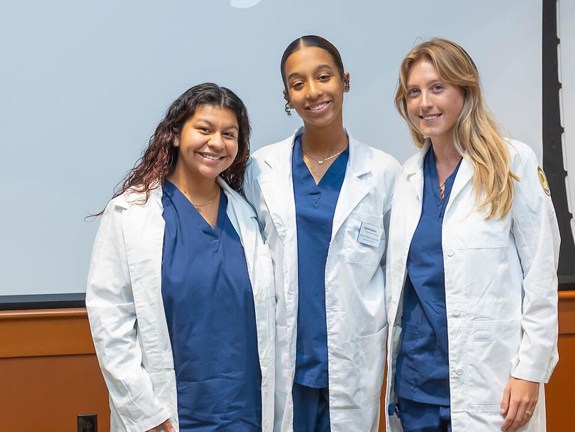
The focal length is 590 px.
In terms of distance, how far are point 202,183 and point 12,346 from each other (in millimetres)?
1118

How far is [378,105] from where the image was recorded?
8.07 feet

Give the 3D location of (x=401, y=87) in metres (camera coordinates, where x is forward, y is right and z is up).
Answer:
(1.59, 0.31, 0.35)

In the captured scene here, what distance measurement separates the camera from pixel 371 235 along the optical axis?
5.31 ft

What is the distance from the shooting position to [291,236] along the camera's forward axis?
1.60 metres

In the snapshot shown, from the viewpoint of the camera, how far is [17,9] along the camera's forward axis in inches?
87.8

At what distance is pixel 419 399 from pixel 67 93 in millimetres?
1698

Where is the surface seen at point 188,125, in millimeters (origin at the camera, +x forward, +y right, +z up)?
(1528, -254, 235)

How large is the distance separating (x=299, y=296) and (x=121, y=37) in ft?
4.35

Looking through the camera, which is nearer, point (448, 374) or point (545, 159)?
point (448, 374)

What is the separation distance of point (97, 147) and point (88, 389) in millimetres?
918

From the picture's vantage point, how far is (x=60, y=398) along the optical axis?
223cm

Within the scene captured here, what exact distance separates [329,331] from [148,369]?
0.47 m

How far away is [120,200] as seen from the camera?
1477mm

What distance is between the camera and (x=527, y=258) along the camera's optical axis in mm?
1398

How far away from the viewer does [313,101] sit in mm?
1641

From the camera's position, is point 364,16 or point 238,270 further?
point 364,16

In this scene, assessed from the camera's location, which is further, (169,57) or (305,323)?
(169,57)

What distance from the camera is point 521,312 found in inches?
55.0

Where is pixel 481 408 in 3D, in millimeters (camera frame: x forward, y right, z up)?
(1370, 459, -456)

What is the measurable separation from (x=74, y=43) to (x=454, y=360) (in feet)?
5.91
